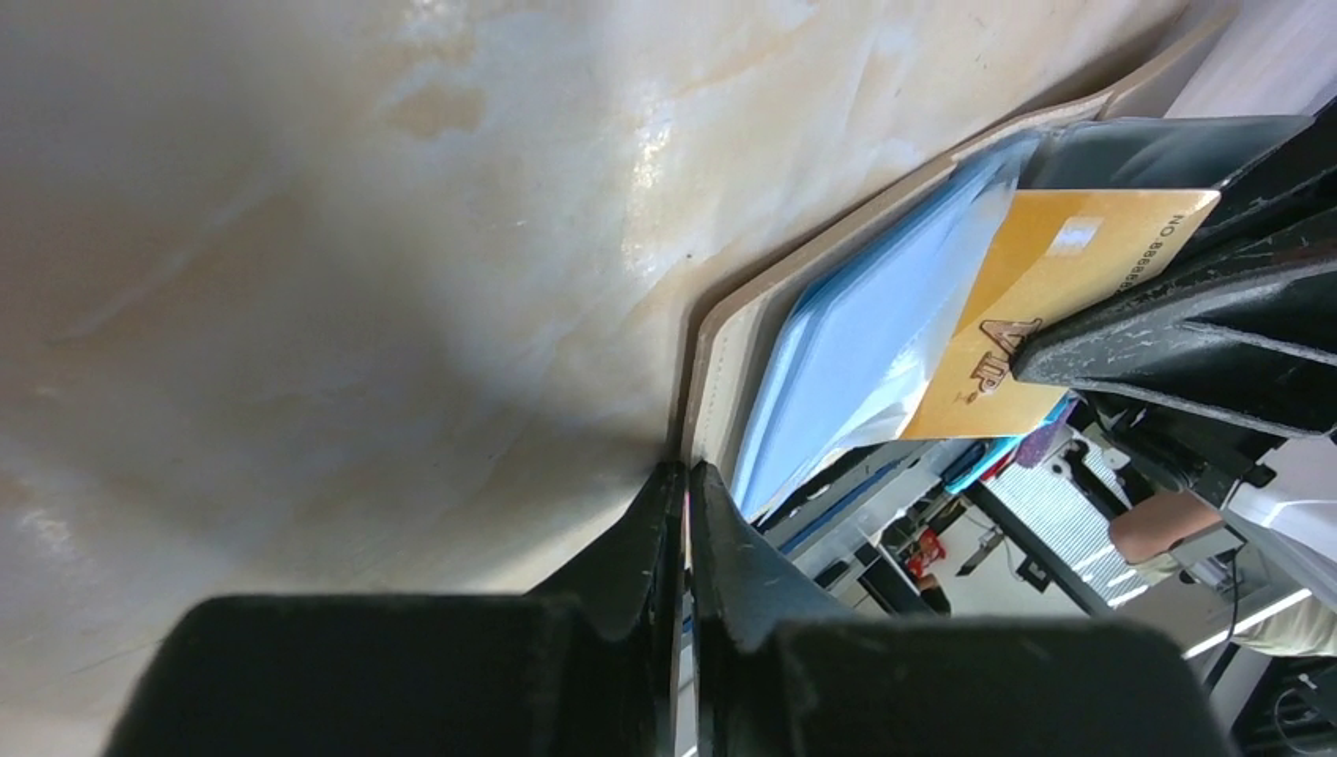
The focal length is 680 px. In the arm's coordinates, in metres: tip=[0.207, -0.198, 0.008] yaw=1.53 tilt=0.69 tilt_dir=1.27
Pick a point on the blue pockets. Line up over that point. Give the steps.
Blue pockets: pixel (853, 331)
Where the gripper would land: (678, 466)
Error right in the picture: about 0.032 m
Error up in the picture: about 0.035 m
Picture right, in the arm's axes = (cos(yaw), sin(yaw)) = (cos(1.53), sin(1.53)) = (0.041, 0.999)
Picture up, in the arm's axes = (-sin(yaw), cos(yaw)) = (-0.999, 0.041)
Move = error right * picture right + error up * picture up = 0.032 * (0.041, 0.999) + 0.035 * (-0.999, 0.041) = (-0.034, 0.033) m
Goal = tip + move = (0.207, -0.198) + (-0.034, 0.033) = (0.173, -0.165) m
Distance to move = sqrt((-0.034)^2 + 0.033^2) = 0.047 m
Lined up before moving (within 0.02 m)? 0.047 >= 0.02, so no
